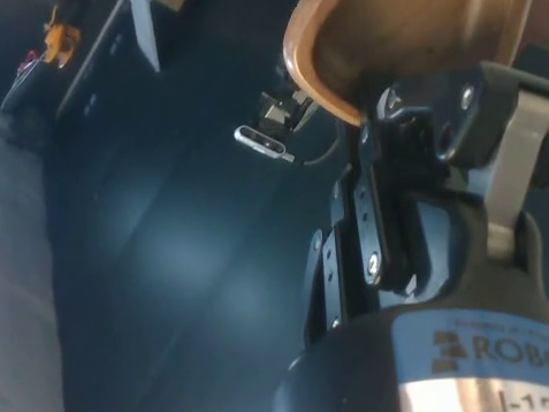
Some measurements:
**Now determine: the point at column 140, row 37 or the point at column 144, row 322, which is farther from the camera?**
The point at column 140, row 37

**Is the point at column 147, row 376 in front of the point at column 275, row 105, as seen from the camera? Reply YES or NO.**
NO

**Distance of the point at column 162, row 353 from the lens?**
7.2 feet

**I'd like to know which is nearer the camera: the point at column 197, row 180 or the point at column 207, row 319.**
The point at column 207, row 319

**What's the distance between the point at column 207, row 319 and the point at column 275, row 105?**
3.6 feet

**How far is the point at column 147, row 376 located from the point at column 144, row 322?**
0.7 feet

